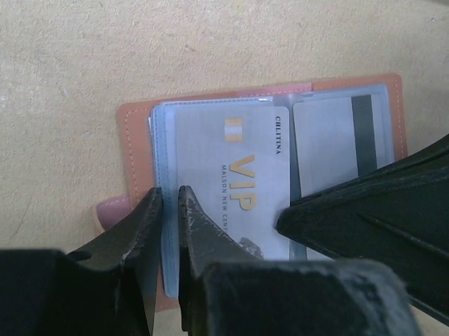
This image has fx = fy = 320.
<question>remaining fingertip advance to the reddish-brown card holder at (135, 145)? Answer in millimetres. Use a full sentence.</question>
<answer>In the pointing direction, the distance still to close between the jaws and the reddish-brown card holder at (135, 145) is 20 millimetres.</answer>
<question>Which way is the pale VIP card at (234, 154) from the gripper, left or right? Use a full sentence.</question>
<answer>From the hand's current position, the pale VIP card at (234, 154) is to the right.</answer>
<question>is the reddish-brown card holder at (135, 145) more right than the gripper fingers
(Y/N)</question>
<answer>N.</answer>
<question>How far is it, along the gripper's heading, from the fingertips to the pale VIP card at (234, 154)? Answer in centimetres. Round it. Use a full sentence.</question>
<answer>The approach depth from the fingertips to the pale VIP card at (234, 154) is about 2 centimetres.</answer>
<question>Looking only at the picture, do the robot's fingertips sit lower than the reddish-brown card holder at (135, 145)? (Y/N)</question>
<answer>Y.</answer>
